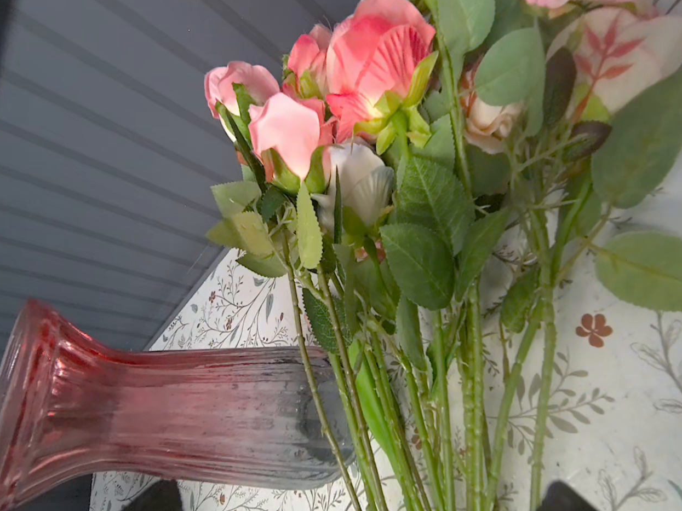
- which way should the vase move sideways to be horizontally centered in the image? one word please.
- Right
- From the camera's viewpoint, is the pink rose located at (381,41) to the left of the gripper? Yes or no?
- No
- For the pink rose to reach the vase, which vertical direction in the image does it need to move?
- Down
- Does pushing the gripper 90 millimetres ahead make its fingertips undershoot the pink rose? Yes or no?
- Yes
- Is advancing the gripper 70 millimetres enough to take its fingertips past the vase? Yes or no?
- No
